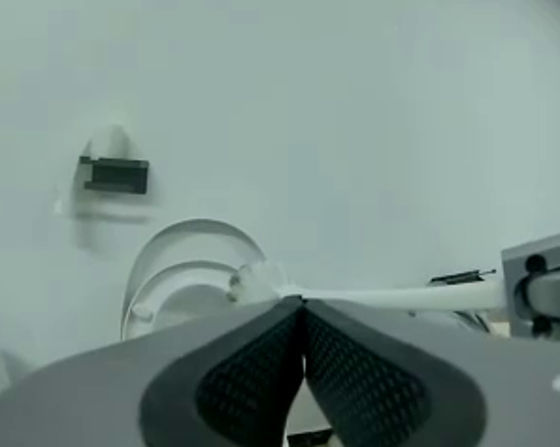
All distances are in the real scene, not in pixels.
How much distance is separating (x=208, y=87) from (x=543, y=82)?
1.734m

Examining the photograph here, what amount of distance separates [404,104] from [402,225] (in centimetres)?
44.4

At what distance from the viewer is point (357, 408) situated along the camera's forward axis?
85 millimetres

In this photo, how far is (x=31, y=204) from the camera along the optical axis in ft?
2.476

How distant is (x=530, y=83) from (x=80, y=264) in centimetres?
210.8

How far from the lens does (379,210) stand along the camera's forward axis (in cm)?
95.8

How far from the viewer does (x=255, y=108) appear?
83.0 cm

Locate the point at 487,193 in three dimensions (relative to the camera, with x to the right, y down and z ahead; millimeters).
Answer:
(885, -93, 1052)

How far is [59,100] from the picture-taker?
0.715 m

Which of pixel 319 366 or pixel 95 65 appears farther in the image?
pixel 95 65

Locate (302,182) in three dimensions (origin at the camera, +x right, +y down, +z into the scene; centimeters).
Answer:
(7.2, -13.0, 89.3)

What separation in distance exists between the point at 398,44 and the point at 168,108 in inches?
34.26

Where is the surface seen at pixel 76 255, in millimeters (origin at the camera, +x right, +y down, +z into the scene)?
(-633, 125, 807)

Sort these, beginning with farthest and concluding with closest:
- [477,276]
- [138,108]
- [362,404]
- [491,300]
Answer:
[477,276], [138,108], [491,300], [362,404]

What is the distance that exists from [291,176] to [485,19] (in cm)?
125.6

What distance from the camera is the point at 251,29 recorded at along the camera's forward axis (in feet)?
2.565

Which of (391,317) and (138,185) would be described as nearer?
(391,317)

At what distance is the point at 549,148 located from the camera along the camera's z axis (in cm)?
112.3

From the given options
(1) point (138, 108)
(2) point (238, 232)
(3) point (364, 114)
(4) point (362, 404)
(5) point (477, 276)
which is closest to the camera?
(4) point (362, 404)

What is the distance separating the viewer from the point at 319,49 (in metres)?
0.833

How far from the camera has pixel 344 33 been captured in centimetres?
83.9

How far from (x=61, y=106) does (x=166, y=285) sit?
66.5 centimetres

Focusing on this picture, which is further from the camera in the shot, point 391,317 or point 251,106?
point 251,106
